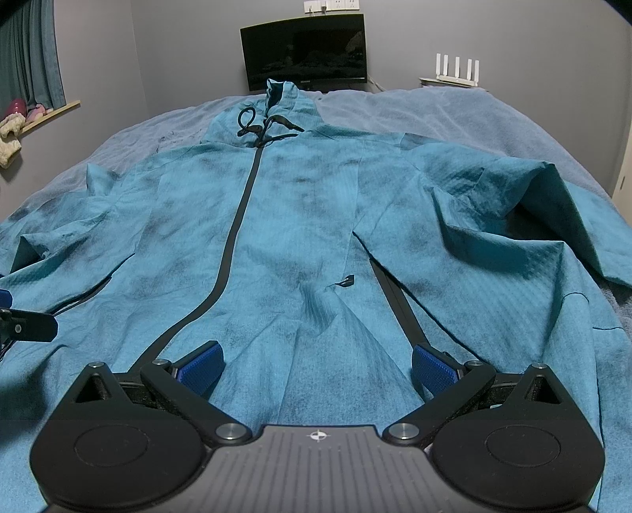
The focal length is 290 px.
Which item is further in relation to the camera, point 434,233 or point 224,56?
point 224,56

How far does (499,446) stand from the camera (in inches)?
1.78

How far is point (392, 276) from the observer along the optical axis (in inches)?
9.77

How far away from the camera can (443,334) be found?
20.3 cm

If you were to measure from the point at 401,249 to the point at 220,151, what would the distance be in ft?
1.436

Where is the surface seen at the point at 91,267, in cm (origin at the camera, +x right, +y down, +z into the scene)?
(-29.4, -0.9, 29.2)

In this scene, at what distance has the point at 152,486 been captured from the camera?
3.5 cm

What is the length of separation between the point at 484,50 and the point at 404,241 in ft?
6.517

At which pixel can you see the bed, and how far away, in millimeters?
(454, 115), 585 millimeters

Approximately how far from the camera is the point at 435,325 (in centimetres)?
20.9

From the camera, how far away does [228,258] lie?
0.293 meters

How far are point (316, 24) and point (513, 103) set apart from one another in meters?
1.407

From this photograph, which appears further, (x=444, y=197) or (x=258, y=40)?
(x=258, y=40)

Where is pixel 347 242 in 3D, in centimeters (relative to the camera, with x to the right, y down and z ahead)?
(2.5, -3.1, 29.1)

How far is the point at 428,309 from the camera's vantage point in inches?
8.55

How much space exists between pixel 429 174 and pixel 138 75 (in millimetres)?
2807

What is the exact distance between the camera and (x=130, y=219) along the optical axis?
0.354m

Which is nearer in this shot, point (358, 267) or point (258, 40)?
point (358, 267)
